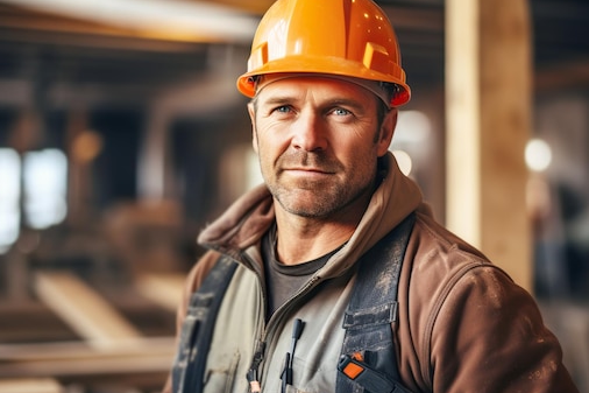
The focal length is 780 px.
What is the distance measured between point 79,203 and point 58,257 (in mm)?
4424

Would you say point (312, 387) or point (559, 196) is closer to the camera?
point (312, 387)

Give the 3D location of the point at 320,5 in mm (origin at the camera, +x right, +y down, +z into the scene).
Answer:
(67, -491, 2013)

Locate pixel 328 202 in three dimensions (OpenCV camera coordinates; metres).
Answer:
(0.09, 0.01, 1.97)

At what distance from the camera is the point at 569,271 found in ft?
39.7

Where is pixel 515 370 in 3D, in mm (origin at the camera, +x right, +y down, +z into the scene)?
(464, 365, 1641)

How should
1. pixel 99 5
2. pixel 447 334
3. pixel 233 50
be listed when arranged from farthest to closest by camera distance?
1. pixel 233 50
2. pixel 99 5
3. pixel 447 334

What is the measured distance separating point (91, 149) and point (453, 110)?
14104 mm

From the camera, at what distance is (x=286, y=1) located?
2.07 meters

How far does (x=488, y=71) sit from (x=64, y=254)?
8.63 metres

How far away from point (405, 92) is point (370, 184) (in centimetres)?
31

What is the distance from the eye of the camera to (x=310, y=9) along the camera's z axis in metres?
2.02

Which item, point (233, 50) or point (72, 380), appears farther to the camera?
point (233, 50)

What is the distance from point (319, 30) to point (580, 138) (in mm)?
11491

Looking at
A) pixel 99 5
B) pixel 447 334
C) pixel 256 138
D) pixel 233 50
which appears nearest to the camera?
pixel 447 334

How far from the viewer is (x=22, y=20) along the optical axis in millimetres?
7386

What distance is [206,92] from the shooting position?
13.7m

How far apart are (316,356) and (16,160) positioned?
61.7ft

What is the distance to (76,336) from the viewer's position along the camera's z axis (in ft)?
27.1

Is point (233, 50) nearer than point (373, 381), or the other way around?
point (373, 381)

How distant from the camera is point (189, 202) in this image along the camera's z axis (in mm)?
20318

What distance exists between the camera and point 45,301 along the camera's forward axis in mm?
8757

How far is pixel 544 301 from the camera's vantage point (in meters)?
10.8
